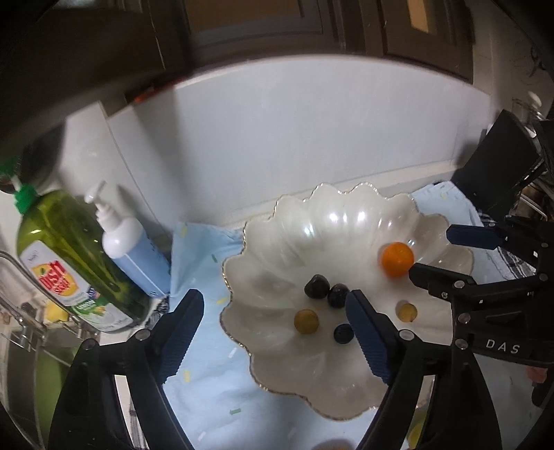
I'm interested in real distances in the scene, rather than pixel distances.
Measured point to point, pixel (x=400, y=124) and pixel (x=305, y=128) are 17 centimeters apart.
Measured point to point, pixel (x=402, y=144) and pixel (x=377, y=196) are 12 centimeters apart.
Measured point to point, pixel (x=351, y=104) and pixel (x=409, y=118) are 12 centimeters apart.
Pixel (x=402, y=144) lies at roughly 29 centimeters from the camera.
